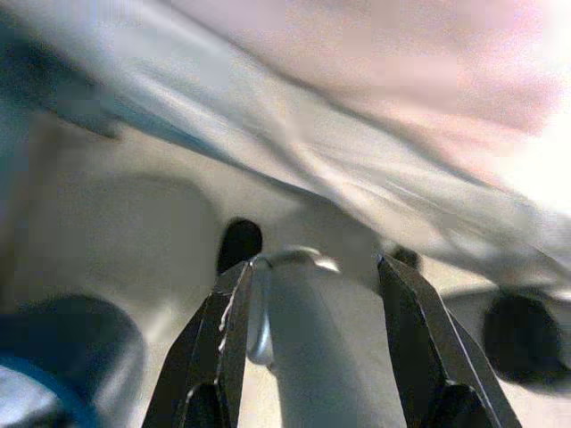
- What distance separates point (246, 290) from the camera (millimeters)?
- 102 mm
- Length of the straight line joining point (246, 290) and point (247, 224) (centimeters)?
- 54.8 cm
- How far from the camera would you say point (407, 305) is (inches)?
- 3.5 in
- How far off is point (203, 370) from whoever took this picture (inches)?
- 2.8 in
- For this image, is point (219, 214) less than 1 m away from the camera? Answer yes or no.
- Yes
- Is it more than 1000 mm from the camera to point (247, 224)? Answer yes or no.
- No
